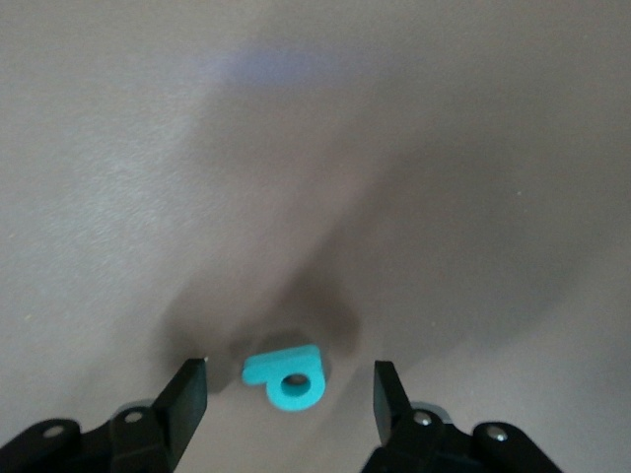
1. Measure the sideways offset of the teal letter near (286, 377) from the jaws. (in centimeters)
Just about 0.2 cm left.
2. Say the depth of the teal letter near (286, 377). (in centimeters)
Somewhere near 15.6 cm.
